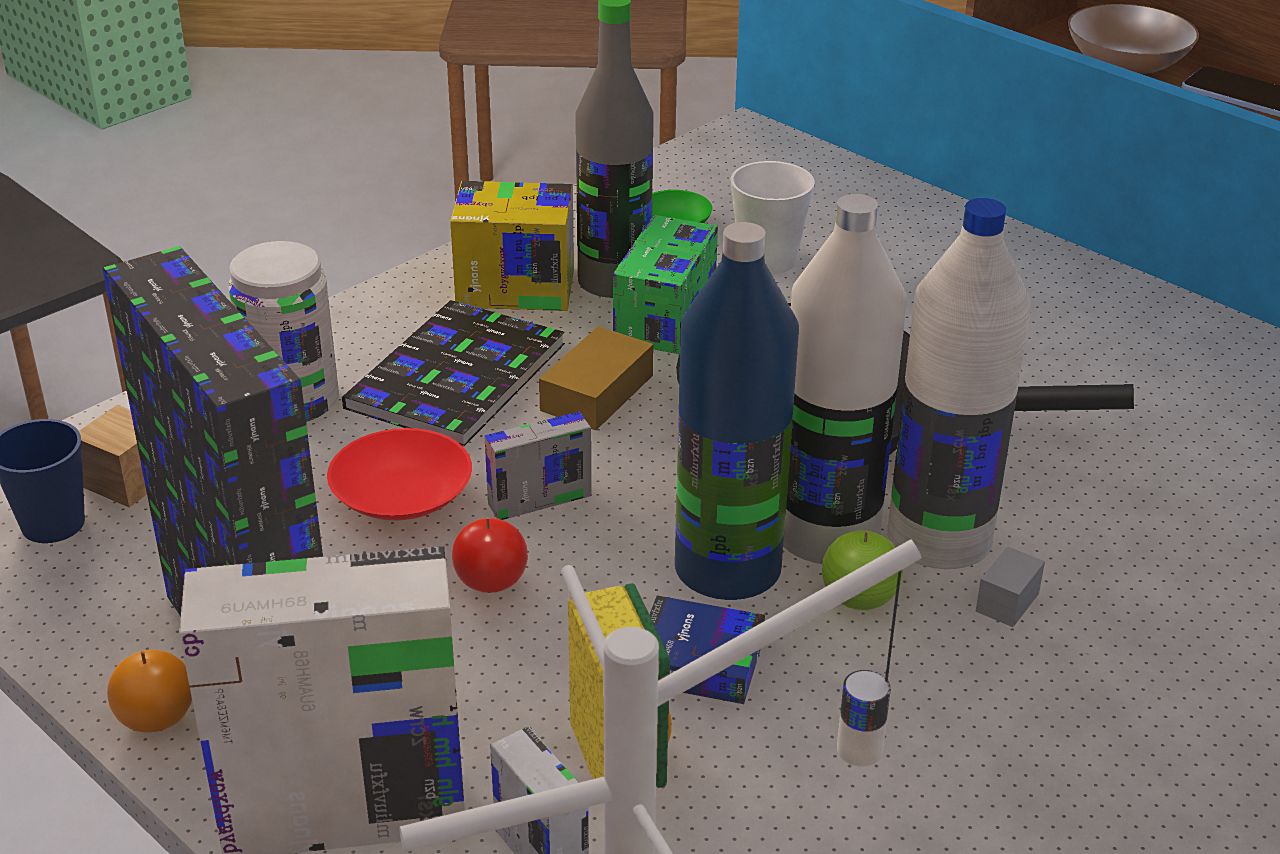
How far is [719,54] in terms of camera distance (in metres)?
4.169

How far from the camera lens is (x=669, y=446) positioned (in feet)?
5.137

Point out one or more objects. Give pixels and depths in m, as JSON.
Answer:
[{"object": "block", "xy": [596, 376], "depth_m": 1.592}]

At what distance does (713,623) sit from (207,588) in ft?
1.350

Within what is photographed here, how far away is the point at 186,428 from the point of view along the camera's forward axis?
1161 millimetres

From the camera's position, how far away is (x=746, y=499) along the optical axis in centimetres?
133.9

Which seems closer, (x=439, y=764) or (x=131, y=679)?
(x=439, y=764)

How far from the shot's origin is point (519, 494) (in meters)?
1.470

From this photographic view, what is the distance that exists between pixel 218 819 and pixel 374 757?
0.374ft

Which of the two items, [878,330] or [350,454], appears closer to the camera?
[878,330]

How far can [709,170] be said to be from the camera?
6.564ft

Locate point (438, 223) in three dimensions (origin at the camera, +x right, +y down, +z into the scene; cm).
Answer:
(-40.4, -40.8, 350.2)

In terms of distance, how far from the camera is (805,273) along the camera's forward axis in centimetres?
132.5

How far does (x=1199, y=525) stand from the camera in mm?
1480

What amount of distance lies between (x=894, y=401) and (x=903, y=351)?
0.273 metres

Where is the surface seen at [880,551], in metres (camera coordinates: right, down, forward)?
(0.187, 0.097, 1.360)

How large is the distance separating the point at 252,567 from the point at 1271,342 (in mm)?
1073

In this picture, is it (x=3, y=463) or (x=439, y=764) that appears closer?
(x=439, y=764)
